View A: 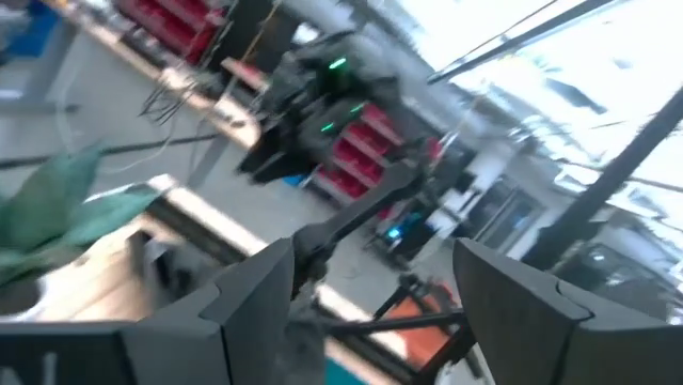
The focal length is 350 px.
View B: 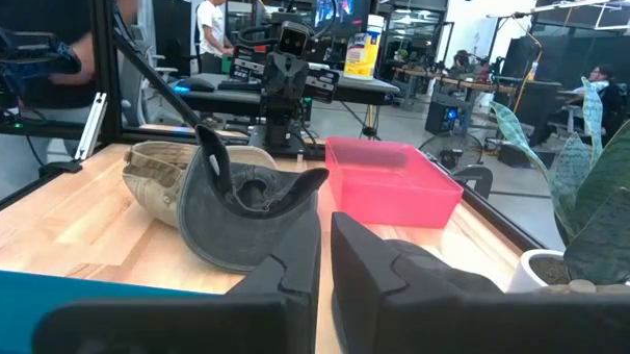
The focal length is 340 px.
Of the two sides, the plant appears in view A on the left.
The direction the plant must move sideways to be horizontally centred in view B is left.
